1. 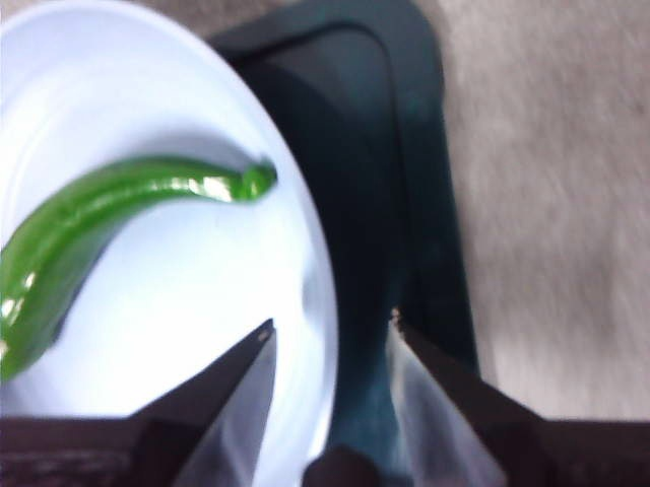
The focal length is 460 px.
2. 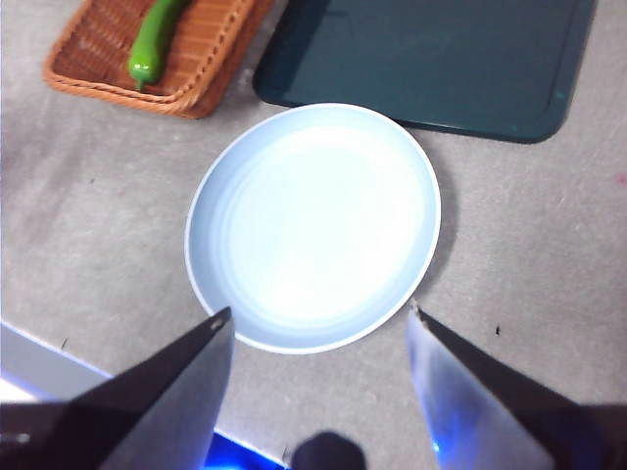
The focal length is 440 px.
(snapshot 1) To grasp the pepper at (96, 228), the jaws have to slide left.
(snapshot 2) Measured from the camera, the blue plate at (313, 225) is 35.1 centimetres away.
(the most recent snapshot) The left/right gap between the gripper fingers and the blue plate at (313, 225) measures 0.6 centimetres left.
